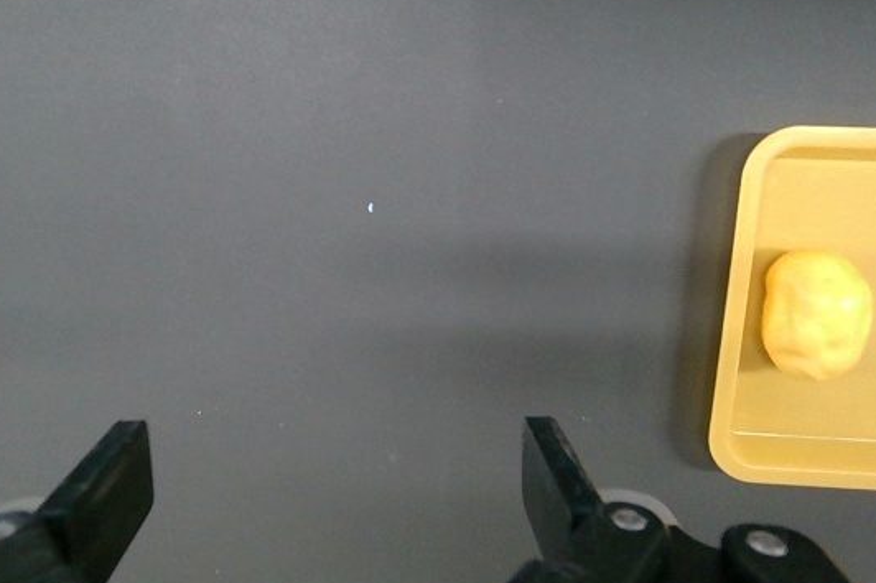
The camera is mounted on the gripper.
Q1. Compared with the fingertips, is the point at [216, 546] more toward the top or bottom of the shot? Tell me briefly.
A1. The point at [216, 546] is closer to the bottom edge than the fingertips.

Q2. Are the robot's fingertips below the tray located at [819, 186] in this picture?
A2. Yes.

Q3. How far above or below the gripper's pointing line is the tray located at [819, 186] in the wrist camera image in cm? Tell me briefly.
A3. Target offset 6.0 cm up.

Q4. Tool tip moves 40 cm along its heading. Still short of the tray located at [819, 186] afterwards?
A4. No.

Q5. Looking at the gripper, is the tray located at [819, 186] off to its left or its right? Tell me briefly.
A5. Right.

